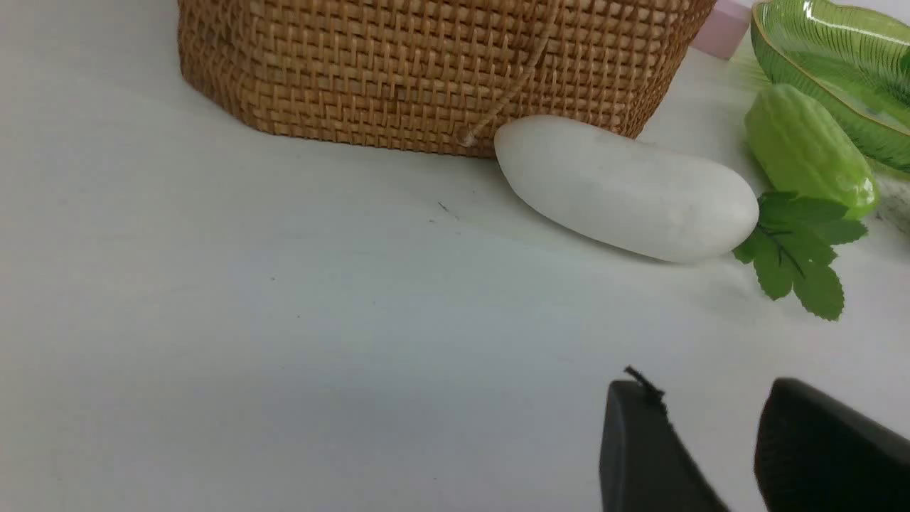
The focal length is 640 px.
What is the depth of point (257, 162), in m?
0.293
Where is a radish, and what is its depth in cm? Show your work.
Pixel: (625, 188)
Edges: (496, 155), (752, 229)
Apparent size = sqrt((752 - 496)^2 + (229 - 155)^2) = 266 px
Physical size: about 12.6 cm
Distance from the camera = focal length * physical size / apparent size = 640 * 12.6 / 266 = 30.3 cm
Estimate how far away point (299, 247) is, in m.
0.263
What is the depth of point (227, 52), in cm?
29.1
